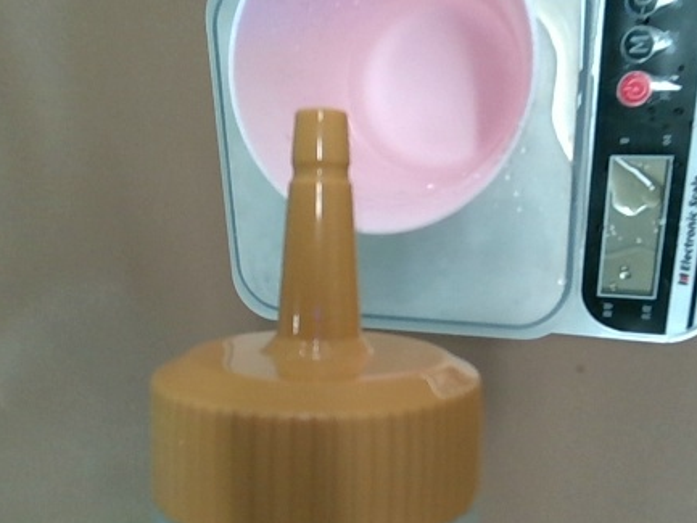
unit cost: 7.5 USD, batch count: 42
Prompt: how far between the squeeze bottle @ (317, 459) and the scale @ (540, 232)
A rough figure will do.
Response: Around 17 centimeters.

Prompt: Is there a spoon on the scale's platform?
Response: No, I don't see a spoon on the platform.

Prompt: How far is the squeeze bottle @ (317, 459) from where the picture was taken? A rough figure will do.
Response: Around 8 centimeters.

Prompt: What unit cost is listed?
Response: The listed unit cost is 7.5 USD.

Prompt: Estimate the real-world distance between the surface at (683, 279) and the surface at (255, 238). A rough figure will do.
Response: Around 17 centimeters.

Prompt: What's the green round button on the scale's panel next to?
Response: The round coloured button is red, not green, and it sits next to the button marked M.

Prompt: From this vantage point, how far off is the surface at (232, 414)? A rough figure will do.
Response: Around 8 centimeters.

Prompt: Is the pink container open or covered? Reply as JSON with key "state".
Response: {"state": "open"}

